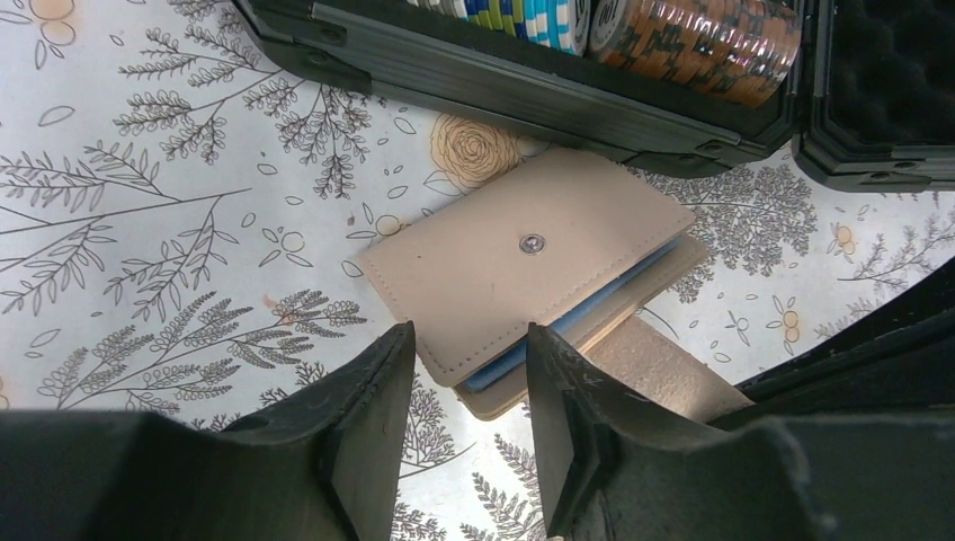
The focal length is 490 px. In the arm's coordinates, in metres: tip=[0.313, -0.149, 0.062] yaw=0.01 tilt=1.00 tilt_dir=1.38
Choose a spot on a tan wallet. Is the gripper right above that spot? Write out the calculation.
Tan wallet: at (489, 269)
Spot straight below the gripper: (472, 336)
Offset right in the image ≈ 0.008 m
Offset up in the image ≈ 0.022 m
Image right, in the arm's axes = (cos(yaw), sin(yaw)) = (cos(0.01), sin(0.01)) = (1.000, 0.010)
Image up, in the arm's axes = (-sin(yaw), cos(yaw)) = (-0.010, 1.000)
Move = offset right × image right + offset up × image up = 0.008 × (1.000, 0.010) + 0.022 × (-0.010, 1.000) = (0.008, 0.022) m
Goal = tip + move = (0.313, -0.149) + (0.008, 0.022) = (0.321, -0.127) m
Length of the move = √(0.008² + 0.022²) = 0.023 m
Lined up (within 0.02 m)? 0.023 ≥ 0.02, so no
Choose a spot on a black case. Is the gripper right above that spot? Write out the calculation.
Black case: at (380, 47)
Spot straight below the gripper: (472, 336)
Offset right in the image ≈ -0.030 m
Offset up in the image ≈ 0.090 m
Image right, in the arm's axes = (cos(yaw), sin(yaw)) = (cos(0.01), sin(0.01)) = (1.000, 0.010)
Image up, in the arm's axes = (-sin(yaw), cos(yaw)) = (-0.010, 1.000)
Move = offset right × image right + offset up × image up = -0.030 × (1.000, 0.010) + 0.090 × (-0.010, 1.000) = (-0.031, 0.090) m
Goal = tip + move = (0.313, -0.149) + (-0.031, 0.090) = (0.282, -0.059) m
Length of the move = √((-0.031)² + 0.090²) = 0.095 m
Lined up (within 0.02 m)? 0.095 ≥ 0.02, so no
